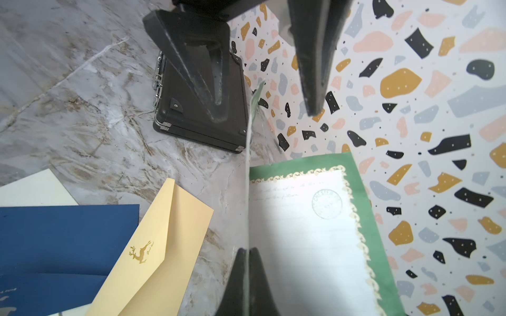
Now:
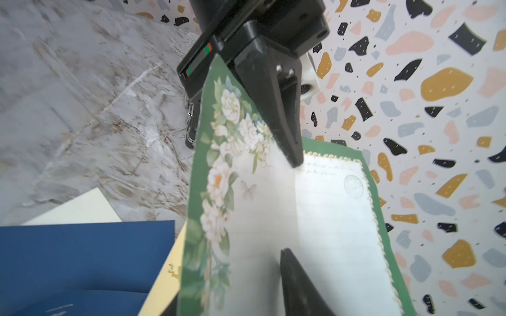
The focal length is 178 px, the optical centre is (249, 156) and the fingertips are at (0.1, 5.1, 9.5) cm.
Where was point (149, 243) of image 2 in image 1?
[109, 227]
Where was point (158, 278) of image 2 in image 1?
[118, 260]
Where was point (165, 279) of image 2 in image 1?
[126, 262]
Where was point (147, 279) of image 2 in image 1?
[107, 262]
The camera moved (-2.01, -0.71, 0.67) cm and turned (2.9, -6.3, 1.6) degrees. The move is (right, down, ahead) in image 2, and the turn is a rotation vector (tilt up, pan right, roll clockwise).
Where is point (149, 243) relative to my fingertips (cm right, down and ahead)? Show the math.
Match in image 1: (109, 227)
Lens distortion: small, but non-square pixels can throw off triangulation
Estimated depth ≈ 25.9 cm
Right of the camera ≈ -14.6 cm
Down from the camera ≈ 11.8 cm
From the fingertips = (right, down, depth) - fingertips = (-14.6, 11.8, 25.9) - (0.1, 5.1, 9.5) = (-14.7, 6.7, 16.4) cm
If I closed now, would that point be between the fingertips? no
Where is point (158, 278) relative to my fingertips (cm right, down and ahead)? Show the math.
Match in image 1: (118, 260)
Lens distortion: small
Without the rotation = (118, 260) rotated by (-2.9, 6.3, -1.6) degrees = (145, 268)
Parallax in x = 145 - 158 = -13 px
Pixels from centre = 145 - 249 = -104 px
Depth = (focal length · move right - pixels from centre · move ahead) / parallax = (178 · (-2.01) - (-104) · 0.67) / (-13) = (-357.78 - (-69.68)) / (-13) = -288.1 / (-13) = 22.2 cm
Right of the camera ≈ -11.4 cm
Down from the camera ≈ 14.2 cm
From the fingertips = (right, down, depth) - fingertips = (-11.4, 14.2, 22.2) - (0.1, 5.1, 9.5) = (-11.5, 9.1, 12.7) cm
If I closed now, would that point be between the fingertips? no
